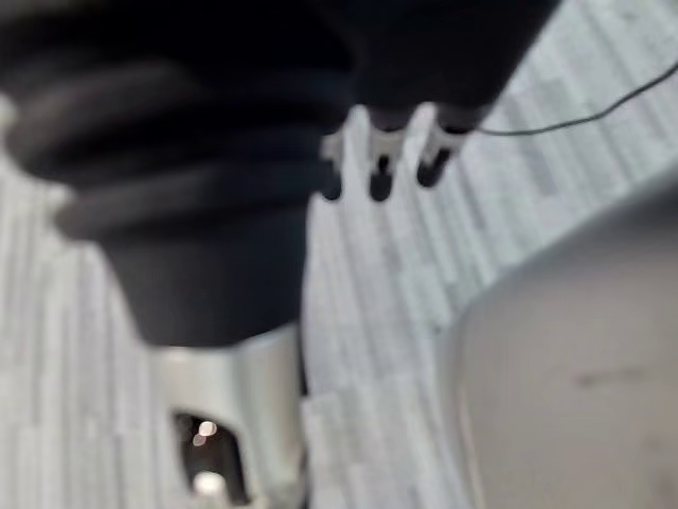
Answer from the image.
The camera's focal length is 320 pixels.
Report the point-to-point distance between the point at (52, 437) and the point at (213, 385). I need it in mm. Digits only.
1022
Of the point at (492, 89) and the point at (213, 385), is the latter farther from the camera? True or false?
False.
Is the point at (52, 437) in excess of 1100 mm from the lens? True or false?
False.
